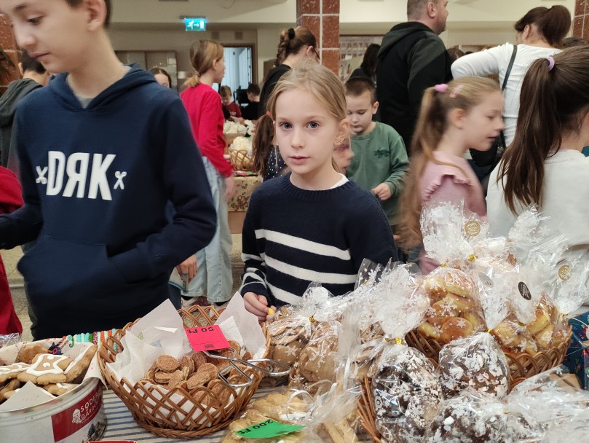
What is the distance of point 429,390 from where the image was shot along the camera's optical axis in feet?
2.61

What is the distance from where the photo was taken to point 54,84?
1.28 meters

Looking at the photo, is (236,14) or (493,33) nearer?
(236,14)

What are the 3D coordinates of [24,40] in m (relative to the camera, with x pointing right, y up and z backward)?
(-0.56, 0.38, -1.02)

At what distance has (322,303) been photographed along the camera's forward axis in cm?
108

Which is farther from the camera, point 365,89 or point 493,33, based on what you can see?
point 493,33

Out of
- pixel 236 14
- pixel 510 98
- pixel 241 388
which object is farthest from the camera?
pixel 236 14

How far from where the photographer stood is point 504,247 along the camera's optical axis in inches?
44.7

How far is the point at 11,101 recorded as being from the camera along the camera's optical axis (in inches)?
101

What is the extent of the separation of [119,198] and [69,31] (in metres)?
0.39

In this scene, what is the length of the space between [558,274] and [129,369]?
93cm

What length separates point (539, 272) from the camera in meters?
1.06

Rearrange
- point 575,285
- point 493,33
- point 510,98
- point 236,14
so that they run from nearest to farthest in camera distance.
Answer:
point 575,285
point 510,98
point 236,14
point 493,33

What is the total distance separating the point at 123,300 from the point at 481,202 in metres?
1.54

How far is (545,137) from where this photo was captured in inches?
63.4

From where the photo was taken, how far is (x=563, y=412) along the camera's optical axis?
74 cm

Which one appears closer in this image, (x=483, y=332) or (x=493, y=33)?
(x=483, y=332)

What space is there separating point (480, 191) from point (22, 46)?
1.78 m

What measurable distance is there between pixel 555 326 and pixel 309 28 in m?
4.85

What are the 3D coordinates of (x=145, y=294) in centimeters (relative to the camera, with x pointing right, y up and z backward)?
(-41, -20, -134)

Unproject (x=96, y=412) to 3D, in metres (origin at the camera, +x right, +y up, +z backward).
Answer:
(-0.36, -0.35, -0.89)

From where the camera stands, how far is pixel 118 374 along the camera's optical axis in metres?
0.87

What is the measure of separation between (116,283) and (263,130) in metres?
1.82
